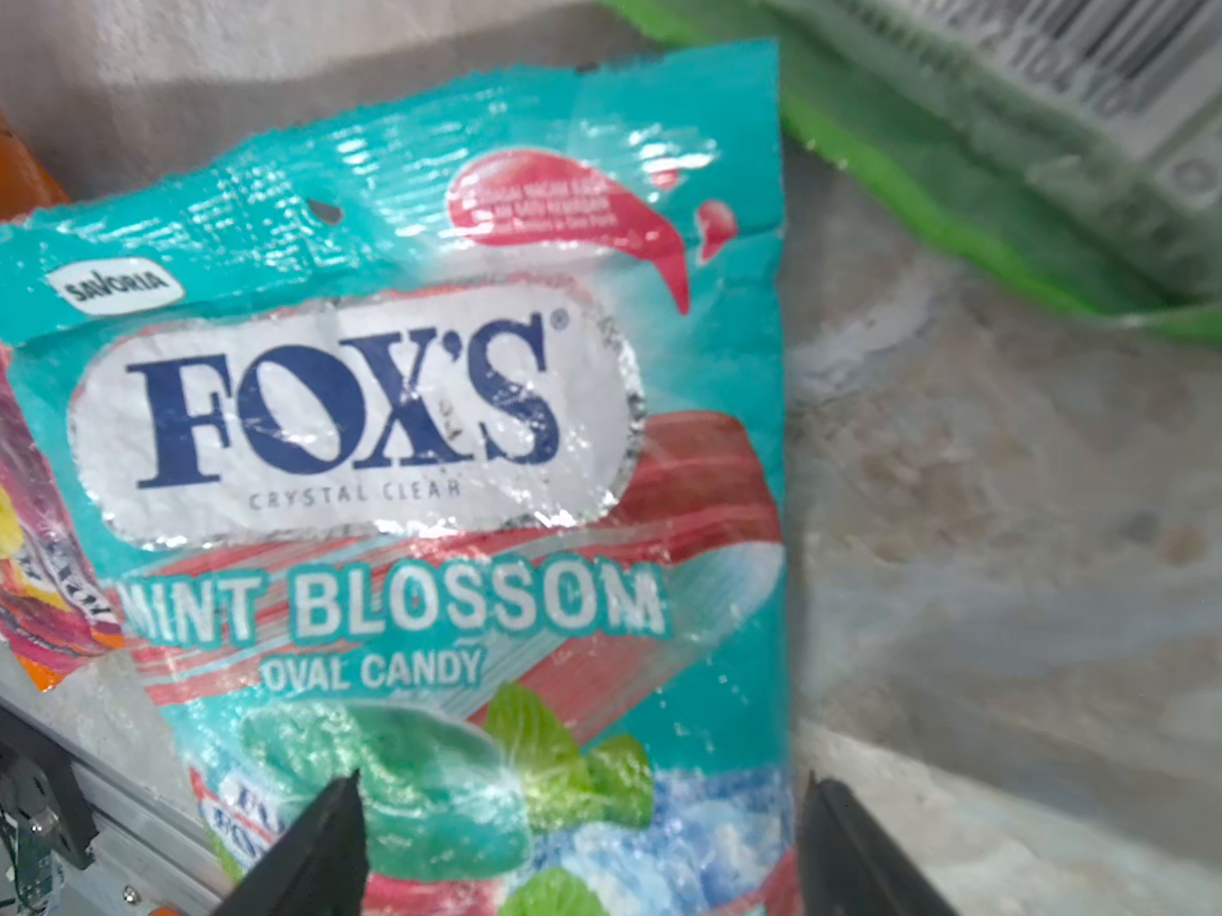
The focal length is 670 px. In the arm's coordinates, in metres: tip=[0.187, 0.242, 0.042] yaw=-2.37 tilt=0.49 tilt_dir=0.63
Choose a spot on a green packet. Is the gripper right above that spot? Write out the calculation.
Green packet: pixel (1183, 72)
Going straight down, the gripper lands at: (592, 788)
Error right in the picture ≈ 0.048 m
Error up in the picture ≈ 0.088 m
Picture right, in the arm's axes = (cos(yaw), sin(yaw)) = (cos(-2.37), sin(-2.37)) = (-0.717, -0.697)
Picture up, in the arm's axes = (-sin(yaw), cos(yaw)) = (0.697, -0.717)
Move = error right × picture right + error up × picture up = 0.048 × (-0.717, -0.697) + 0.088 × (0.697, -0.717) = (0.027, -0.097) m
Target = tip + move = (0.187, 0.242) + (0.027, -0.097) = (0.214, 0.145) m
Length of the move = √(0.027² + (-0.097)²) = 0.101 m
Lined up (within 0.02 m)? 0.101 ≥ 0.02, so no
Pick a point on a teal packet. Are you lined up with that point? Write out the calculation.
Teal packet: pixel (392, 370)
Going straight down, the gripper lands at: (592, 788)
Error right in the picture ≈ -0.037 m
Error up in the picture ≈ 0.052 m
Picture right, in the arm's axes = (cos(yaw), sin(yaw)) = (cos(-2.37), sin(-2.37)) = (-0.717, -0.697)
Picture up, in the arm's axes = (-sin(yaw), cos(yaw)) = (0.697, -0.717)
Move = error right × picture right + error up × picture up = -0.037 × (-0.717, -0.697) + 0.052 × (0.697, -0.717) = (0.063, -0.011) m
Target = tip + move = (0.187, 0.242) + (0.063, -0.011) = (0.250, 0.231) m
Length of the move = √(0.063² + (-0.011)²) = 0.064 m
Lined up (within 0.02 m)? 0.064 ≥ 0.02, so no
